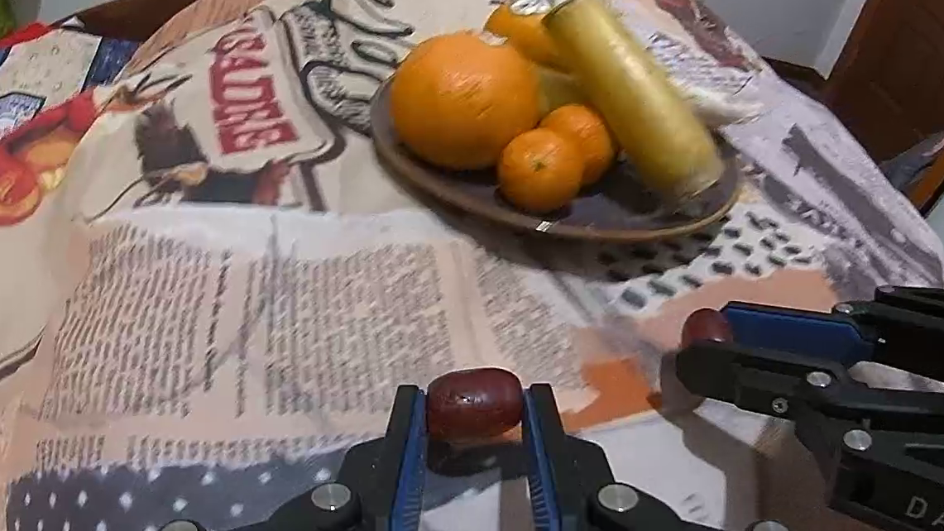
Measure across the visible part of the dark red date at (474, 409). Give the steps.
Real span ≈ 1.7 cm
Endpoints: (472, 369), (476, 439)
Span in the image = √((476 − 472)² + (439 − 369)²) = 70 px
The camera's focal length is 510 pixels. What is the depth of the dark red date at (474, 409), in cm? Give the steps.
Distance from the camera = focal length × real span ÷ span in the image = 510 × 1.7 ÷ 70 = 12.4 cm
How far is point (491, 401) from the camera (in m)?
0.116
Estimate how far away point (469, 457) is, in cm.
14.3
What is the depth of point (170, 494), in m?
0.112
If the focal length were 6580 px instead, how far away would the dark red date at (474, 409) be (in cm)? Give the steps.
Distance from the camera = focal length × real span ÷ span in the image = 6580 × 1.7 ÷ 70 = 159.8 cm
